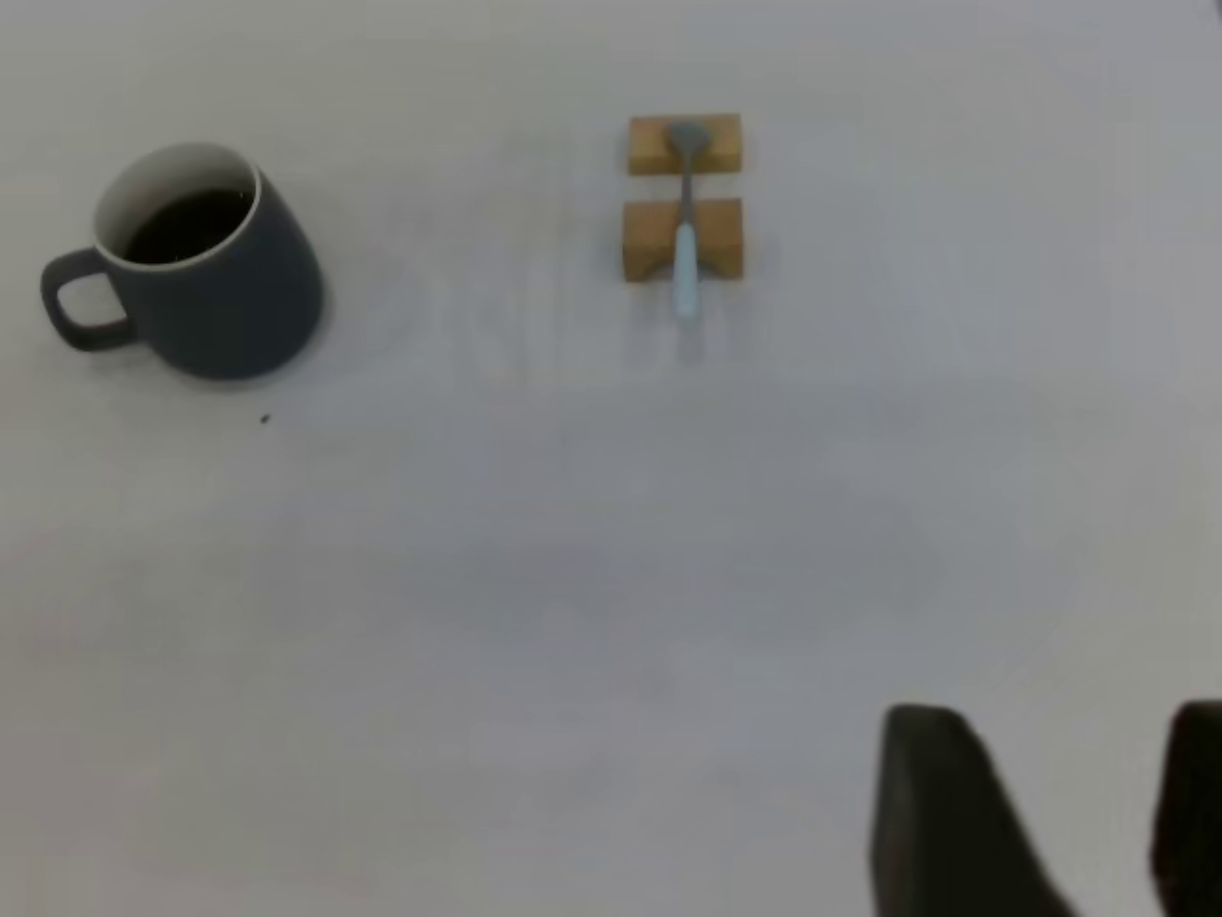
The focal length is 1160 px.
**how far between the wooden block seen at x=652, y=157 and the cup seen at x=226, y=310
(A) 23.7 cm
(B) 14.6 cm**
(A) 23.7 cm

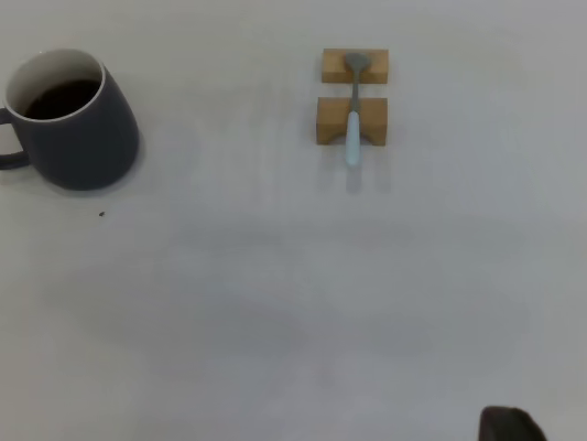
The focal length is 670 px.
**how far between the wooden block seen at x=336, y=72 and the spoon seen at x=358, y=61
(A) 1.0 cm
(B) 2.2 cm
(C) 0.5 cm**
(B) 2.2 cm

